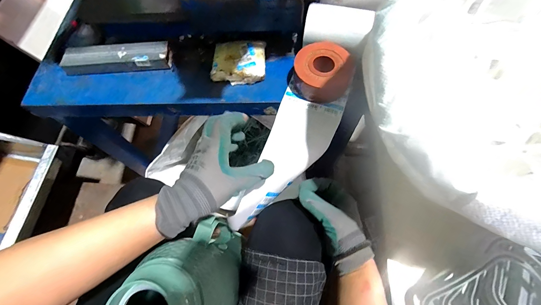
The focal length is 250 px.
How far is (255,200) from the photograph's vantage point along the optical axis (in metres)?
0.41

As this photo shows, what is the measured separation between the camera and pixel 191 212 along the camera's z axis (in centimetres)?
29.6

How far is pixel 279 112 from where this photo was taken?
0.45 metres

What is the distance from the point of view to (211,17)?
44.8 centimetres

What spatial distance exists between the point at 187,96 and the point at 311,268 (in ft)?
1.20

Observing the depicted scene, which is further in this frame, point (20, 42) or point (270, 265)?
point (20, 42)

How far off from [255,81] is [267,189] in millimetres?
207

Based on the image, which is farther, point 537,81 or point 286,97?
point 286,97

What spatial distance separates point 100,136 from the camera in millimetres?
1176

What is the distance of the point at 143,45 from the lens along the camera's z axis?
488 mm

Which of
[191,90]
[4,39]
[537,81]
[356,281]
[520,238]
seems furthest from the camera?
[4,39]

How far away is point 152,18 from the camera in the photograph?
1.519 ft

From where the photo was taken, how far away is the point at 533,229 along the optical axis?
0.638 feet

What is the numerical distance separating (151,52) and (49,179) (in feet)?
2.17

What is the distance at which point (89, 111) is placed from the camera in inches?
19.65

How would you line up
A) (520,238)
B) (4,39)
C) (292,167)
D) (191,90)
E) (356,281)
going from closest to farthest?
1. (520,238)
2. (356,281)
3. (292,167)
4. (191,90)
5. (4,39)

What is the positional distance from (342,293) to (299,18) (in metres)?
0.44

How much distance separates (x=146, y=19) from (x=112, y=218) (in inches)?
14.72

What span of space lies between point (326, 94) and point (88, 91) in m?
0.45

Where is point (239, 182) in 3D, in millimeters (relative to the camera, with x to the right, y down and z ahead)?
(-39, 38, 318)

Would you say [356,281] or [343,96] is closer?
[356,281]

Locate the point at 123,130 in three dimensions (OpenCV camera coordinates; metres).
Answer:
(-0.705, -0.105, 1.210)

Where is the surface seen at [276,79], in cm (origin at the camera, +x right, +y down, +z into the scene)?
(1.1, -13.8, 47.8)
